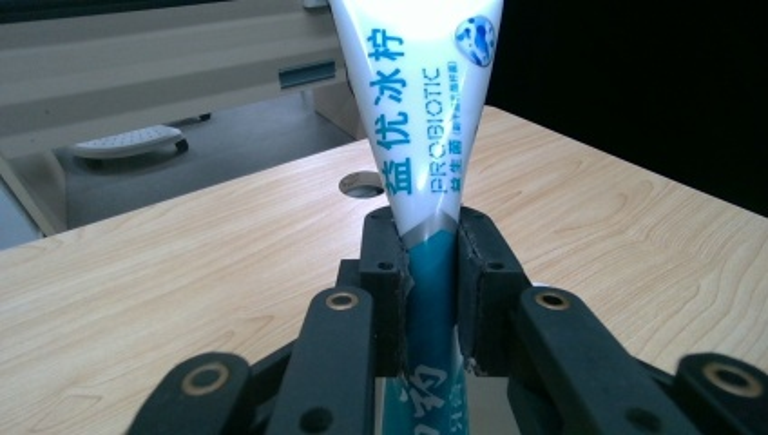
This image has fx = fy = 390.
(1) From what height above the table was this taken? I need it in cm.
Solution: It's 20.5 cm up.
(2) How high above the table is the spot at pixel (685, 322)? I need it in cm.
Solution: Its height is 0.0 cm.
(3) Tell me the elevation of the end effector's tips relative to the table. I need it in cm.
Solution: The tips are 13.1 cm up.
